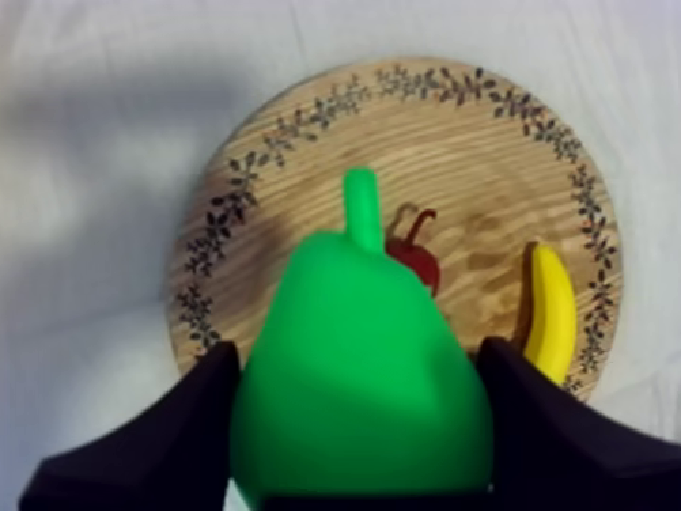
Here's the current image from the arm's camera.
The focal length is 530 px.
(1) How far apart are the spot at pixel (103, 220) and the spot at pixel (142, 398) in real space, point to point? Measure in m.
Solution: That's roughly 0.124 m.
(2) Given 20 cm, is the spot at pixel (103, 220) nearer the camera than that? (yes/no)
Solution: No.
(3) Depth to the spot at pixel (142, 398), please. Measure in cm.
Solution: The depth is 33.7 cm.
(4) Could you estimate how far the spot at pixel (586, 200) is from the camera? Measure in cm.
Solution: The spot at pixel (586, 200) sits about 35.7 cm away.
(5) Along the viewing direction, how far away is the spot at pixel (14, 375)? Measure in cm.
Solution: The camera is 32.1 cm from the spot at pixel (14, 375).
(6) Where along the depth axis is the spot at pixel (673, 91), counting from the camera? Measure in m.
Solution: Maybe 0.371 m.
